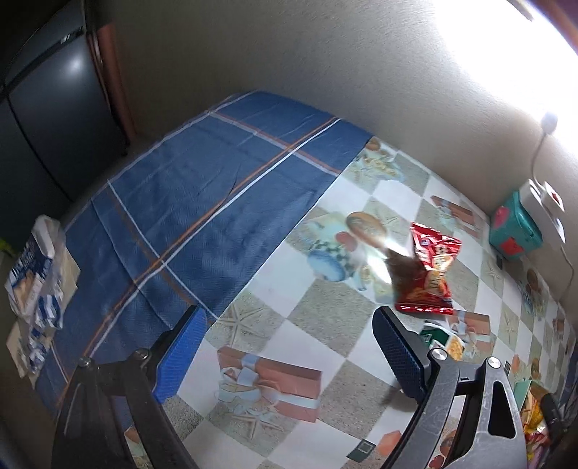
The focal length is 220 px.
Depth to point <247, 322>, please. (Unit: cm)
~19.1 cm.
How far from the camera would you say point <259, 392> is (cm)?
~16.1 cm.
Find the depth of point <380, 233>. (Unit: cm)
~24.3 cm.
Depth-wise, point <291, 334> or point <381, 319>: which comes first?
Point <381, 319>.
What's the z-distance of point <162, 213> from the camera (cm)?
~23.9 cm.
